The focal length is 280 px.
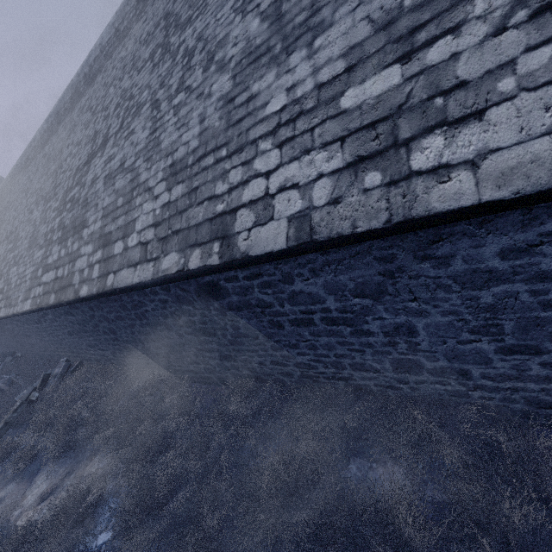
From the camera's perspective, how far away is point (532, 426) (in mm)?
2979

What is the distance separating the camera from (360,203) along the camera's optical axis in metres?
2.31

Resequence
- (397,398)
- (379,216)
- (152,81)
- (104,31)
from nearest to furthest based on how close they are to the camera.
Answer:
(379,216) < (397,398) < (152,81) < (104,31)

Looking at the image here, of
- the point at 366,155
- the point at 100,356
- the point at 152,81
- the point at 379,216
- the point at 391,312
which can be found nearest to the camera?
the point at 379,216

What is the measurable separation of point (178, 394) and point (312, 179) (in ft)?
18.1

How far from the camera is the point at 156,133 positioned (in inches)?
198

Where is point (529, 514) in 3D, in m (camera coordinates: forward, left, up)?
(2.36, -2.16, -2.04)

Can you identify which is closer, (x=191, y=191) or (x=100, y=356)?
(x=191, y=191)

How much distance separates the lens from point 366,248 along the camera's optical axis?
2580mm

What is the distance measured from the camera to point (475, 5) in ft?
6.77

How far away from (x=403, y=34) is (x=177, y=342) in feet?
18.3

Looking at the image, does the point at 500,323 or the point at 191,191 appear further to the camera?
the point at 191,191

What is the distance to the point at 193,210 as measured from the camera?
384cm

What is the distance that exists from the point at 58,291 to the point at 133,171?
12.3 feet

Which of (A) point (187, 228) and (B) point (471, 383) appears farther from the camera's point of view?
(A) point (187, 228)

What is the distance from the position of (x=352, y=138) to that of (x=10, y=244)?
51.3 feet

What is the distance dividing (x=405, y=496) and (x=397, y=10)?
453 centimetres

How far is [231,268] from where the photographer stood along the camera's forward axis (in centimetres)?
328

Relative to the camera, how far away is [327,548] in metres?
2.76

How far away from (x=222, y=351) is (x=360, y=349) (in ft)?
8.47

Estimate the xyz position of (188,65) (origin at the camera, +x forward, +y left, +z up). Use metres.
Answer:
(4.75, 1.51, 3.63)

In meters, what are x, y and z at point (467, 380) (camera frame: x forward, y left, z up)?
(2.99, -2.07, -1.13)

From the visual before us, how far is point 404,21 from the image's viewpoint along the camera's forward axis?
2395 mm
